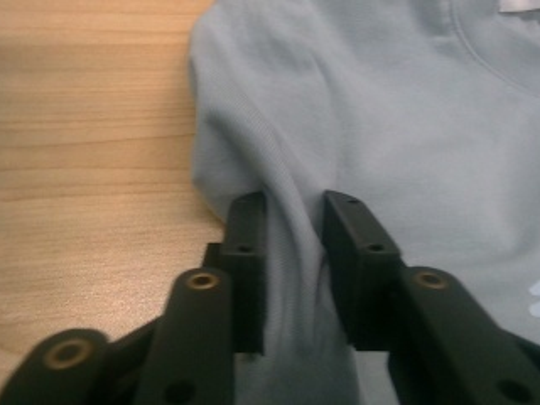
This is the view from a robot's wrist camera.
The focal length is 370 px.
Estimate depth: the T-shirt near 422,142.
128mm
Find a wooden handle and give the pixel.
No wooden handle visible
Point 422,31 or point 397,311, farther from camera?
Point 422,31
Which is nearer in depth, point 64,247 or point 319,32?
Point 64,247
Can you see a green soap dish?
No
